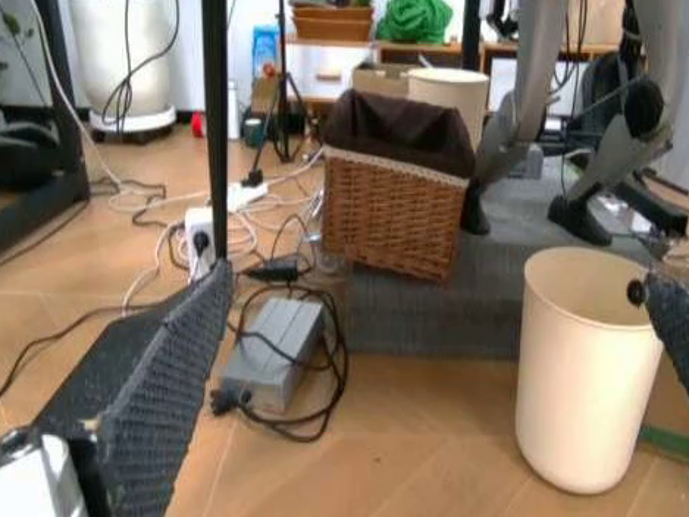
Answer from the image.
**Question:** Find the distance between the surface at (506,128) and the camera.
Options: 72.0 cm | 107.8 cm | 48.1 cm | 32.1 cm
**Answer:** 107.8 cm

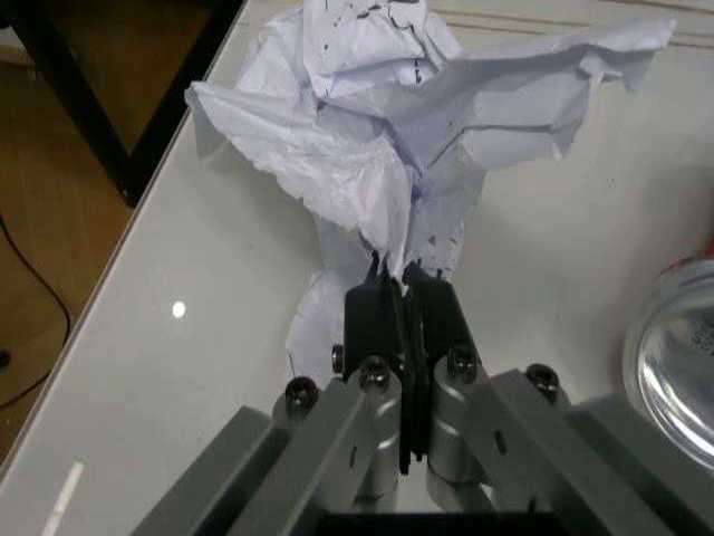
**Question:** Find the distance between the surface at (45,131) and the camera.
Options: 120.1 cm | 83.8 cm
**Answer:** 120.1 cm

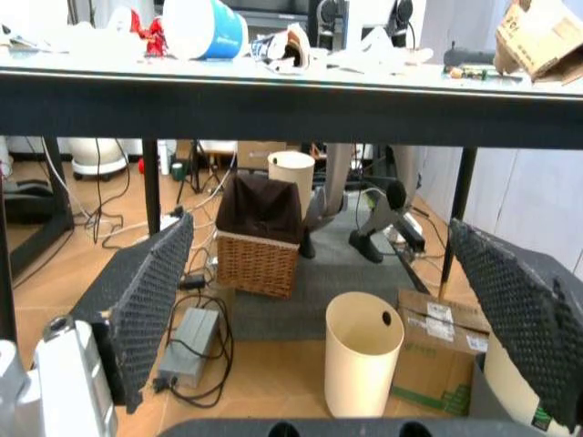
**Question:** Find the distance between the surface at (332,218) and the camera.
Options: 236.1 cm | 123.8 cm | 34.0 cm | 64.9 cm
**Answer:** 123.8 cm

